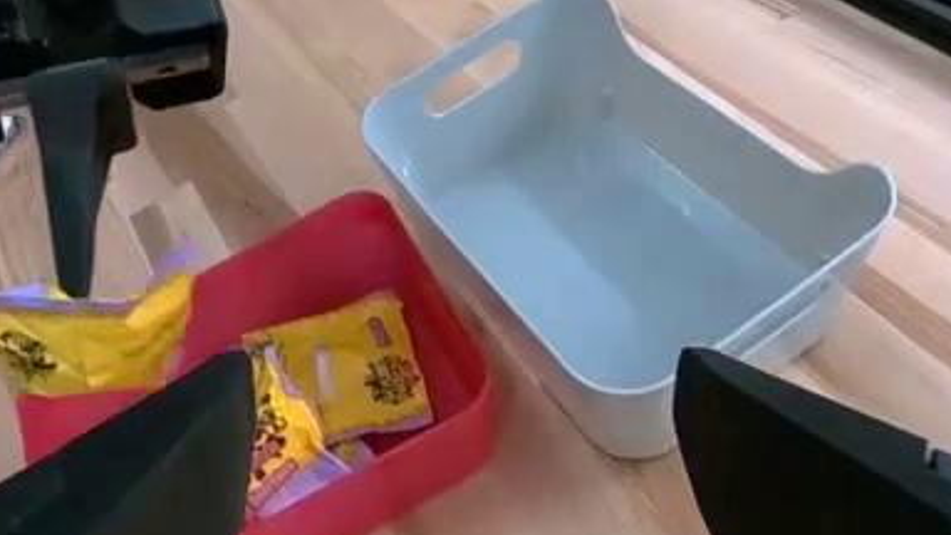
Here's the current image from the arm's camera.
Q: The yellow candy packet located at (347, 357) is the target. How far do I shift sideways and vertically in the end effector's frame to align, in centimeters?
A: 3.5 centimeters left, 12.4 centimeters down
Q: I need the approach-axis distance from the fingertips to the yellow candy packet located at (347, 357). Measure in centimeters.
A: 23.5 centimeters
